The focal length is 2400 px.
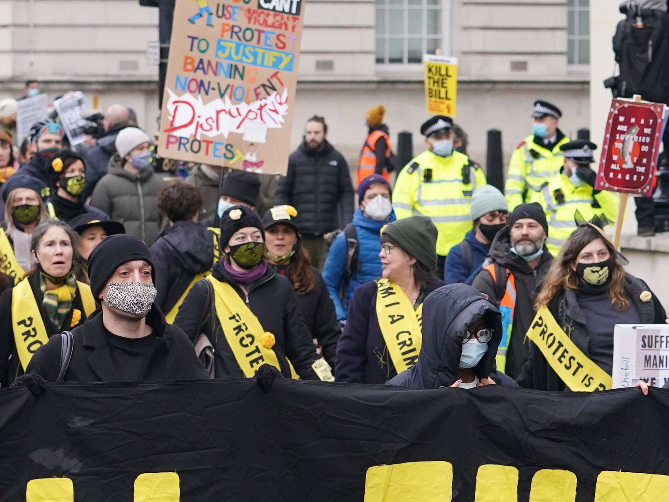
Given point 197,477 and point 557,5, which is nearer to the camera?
point 197,477

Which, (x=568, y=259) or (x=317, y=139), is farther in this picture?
(x=317, y=139)

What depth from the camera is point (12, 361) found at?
8822mm

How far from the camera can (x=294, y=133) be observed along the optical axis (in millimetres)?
36599

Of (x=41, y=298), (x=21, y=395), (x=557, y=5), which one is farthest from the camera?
(x=557, y=5)

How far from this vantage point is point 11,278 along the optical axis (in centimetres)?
1037

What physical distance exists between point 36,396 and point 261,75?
7.93 metres

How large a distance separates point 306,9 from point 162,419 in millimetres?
28861

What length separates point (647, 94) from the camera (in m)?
17.7

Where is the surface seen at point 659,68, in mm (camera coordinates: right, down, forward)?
(2386, -1339, 17636)

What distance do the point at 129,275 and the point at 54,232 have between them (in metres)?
2.27

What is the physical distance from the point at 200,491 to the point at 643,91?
1140 centimetres

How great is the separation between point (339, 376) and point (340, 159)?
33.5 feet

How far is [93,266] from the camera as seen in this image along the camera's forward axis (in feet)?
23.8

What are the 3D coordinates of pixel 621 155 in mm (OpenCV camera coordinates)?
(1714, -568, 14343)

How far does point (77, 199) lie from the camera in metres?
13.8

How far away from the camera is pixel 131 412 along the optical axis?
6806 millimetres

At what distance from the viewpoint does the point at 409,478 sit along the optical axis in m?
6.88

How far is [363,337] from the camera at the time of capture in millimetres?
10354

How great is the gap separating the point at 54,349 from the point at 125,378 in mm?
276

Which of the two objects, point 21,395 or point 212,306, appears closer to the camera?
point 21,395

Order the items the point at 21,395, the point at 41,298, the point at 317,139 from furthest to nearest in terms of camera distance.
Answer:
1. the point at 317,139
2. the point at 41,298
3. the point at 21,395

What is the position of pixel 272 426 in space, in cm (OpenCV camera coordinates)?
(-18, 50, 687)
